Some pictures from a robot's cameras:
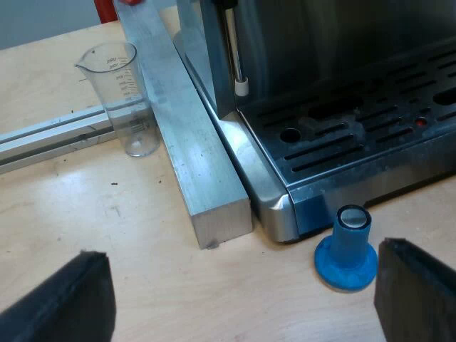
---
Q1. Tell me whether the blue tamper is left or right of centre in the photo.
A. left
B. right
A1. B

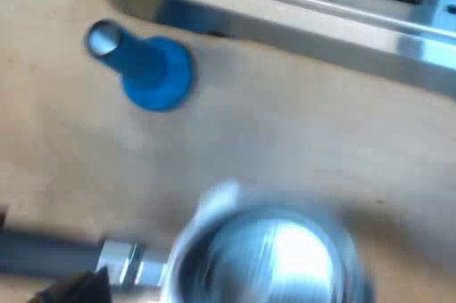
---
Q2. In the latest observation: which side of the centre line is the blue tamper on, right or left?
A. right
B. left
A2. B

